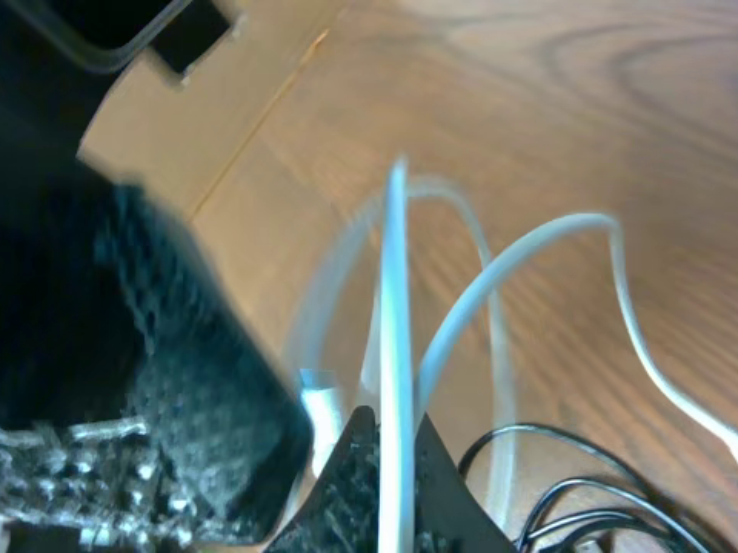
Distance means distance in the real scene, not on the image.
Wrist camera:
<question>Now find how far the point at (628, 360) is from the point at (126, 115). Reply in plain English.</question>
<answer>Estimated: 849 millimeters.</answer>
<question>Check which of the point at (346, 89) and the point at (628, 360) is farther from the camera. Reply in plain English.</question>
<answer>The point at (346, 89) is further away.</answer>
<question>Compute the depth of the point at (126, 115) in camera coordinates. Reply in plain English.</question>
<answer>Somewhere near 842 millimeters.</answer>
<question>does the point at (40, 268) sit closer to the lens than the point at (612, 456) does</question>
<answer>Yes</answer>
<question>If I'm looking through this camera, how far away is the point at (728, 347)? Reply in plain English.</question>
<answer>It's roughly 266 millimeters from the lens.</answer>
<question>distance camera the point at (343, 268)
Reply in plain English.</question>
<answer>Roughly 536 millimeters from the viewpoint.</answer>
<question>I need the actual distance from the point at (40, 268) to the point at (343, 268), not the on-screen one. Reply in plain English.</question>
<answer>I'd say 444 millimeters.</answer>
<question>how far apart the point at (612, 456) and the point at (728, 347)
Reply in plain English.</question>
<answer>Close to 86 millimeters.</answer>
